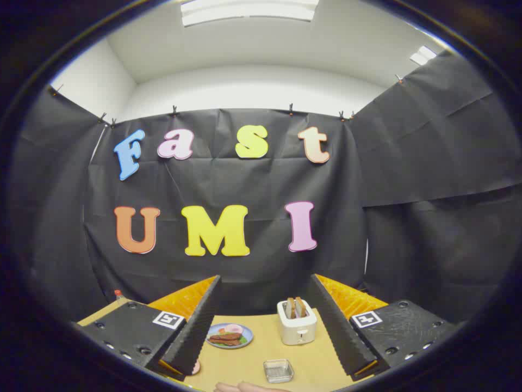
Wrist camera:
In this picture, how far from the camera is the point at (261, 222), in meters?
0.894 m.
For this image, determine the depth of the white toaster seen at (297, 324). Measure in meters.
0.415 m.
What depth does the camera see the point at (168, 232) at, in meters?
0.822 m.
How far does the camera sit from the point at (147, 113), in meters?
0.980 m.
